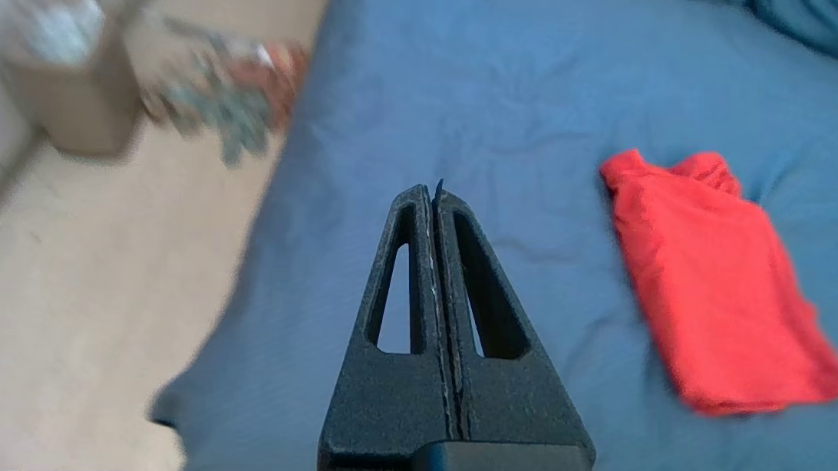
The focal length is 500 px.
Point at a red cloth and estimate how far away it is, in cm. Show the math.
Location: (751, 359)
Edges: (643, 159), (781, 409)
Size in the image = √((781 − 643)² + (409 − 159)²) = 286 px
True size ≈ 30.1 cm
Depth = focal length × true size ÷ size in the image = 500 × 30.1 ÷ 286 = 52.6 cm
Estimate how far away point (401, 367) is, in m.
0.080
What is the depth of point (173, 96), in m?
1.274
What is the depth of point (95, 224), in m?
1.120
